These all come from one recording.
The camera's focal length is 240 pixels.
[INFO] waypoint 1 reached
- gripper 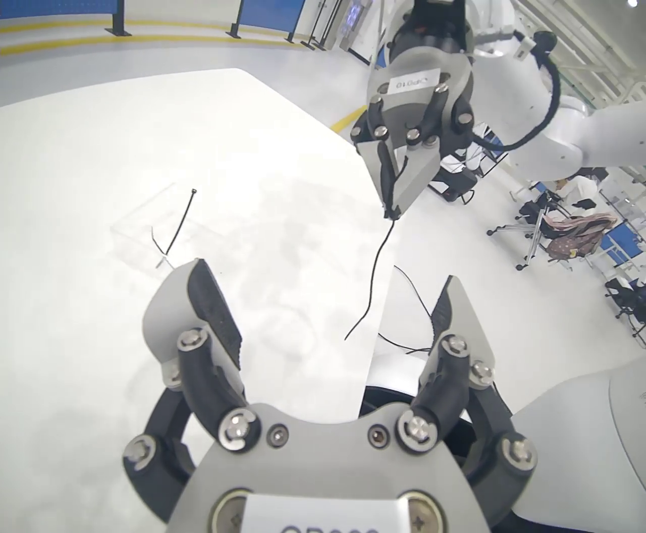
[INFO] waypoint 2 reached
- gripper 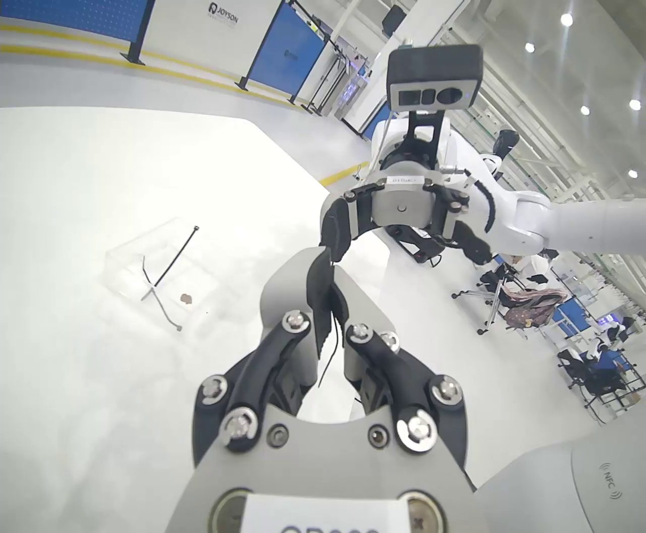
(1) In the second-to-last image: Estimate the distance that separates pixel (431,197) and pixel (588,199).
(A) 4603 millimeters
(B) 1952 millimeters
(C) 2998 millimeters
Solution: B
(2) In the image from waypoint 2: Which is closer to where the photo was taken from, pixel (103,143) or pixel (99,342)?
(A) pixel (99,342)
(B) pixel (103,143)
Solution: A
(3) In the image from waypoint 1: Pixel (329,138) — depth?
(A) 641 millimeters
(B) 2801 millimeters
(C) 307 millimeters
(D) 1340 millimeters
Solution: A
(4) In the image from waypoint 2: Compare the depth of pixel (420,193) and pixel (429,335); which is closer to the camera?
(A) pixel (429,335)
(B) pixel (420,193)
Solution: B
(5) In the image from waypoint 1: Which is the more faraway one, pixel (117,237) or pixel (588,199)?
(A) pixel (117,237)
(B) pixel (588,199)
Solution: B
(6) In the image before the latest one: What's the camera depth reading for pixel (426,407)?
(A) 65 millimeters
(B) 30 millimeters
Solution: A
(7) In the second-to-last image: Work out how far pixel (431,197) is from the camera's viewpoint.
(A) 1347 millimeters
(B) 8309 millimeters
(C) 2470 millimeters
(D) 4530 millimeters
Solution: C
